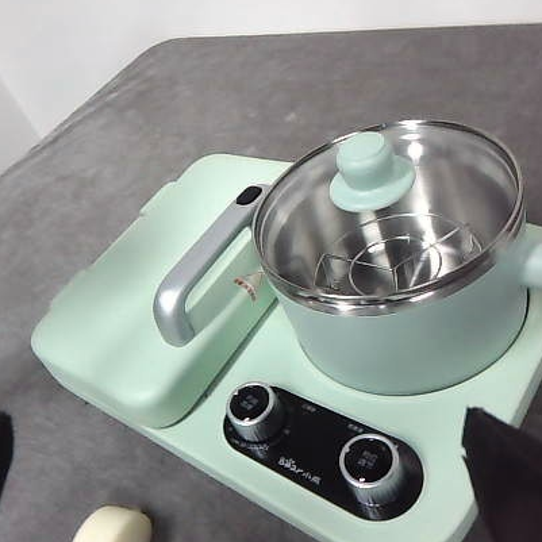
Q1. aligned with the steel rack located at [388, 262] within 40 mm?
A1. no

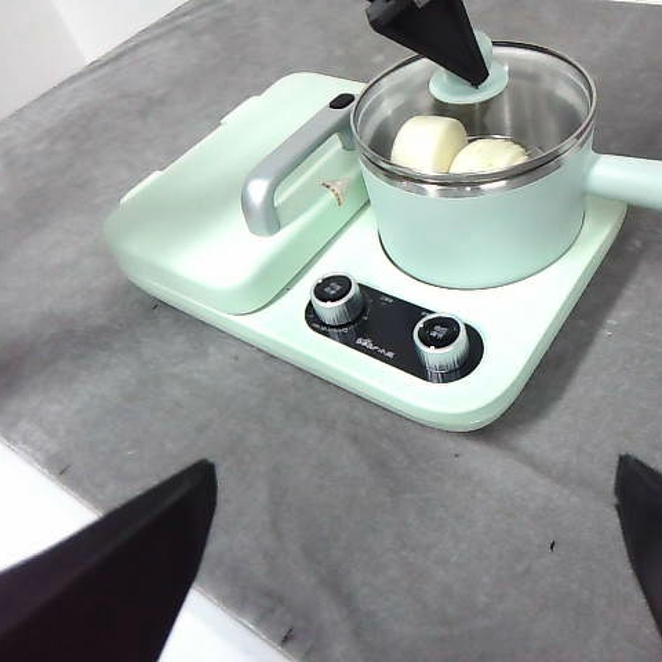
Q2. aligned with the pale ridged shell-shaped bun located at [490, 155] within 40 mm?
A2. no

